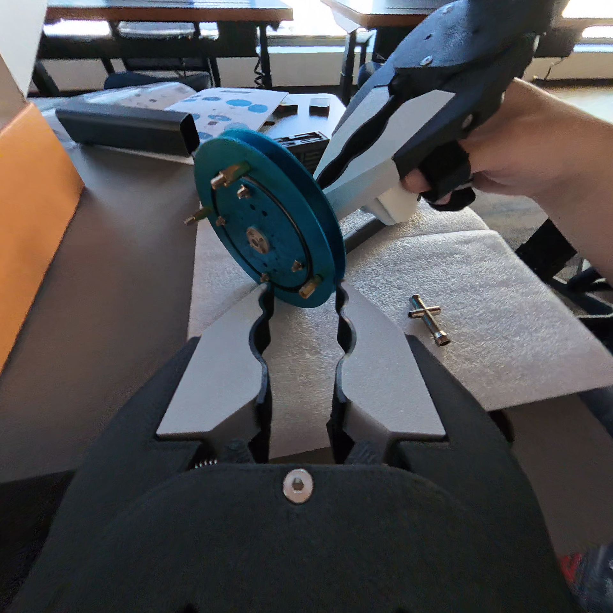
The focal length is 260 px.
**camera to the counter seen at (116, 265) distance pls
Roughly is fine. Spell it out.**
twenty-four centimetres

**From where this photo was taken, how far away is the white foam sheet seen at (464, 298)? Roughly is fine. Spell it out.**
twenty-two centimetres

**how far away is the cross-shaped socket wrench seen at (427, 318) from the camera in this shot
Roughly is fine. Spell it out.**
twenty centimetres

